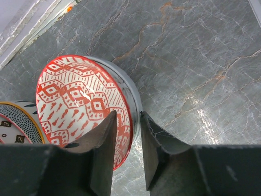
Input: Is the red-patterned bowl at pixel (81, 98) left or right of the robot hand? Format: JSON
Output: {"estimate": "left"}
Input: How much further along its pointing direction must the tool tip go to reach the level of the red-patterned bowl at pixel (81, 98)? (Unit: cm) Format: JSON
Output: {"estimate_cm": 3.7}
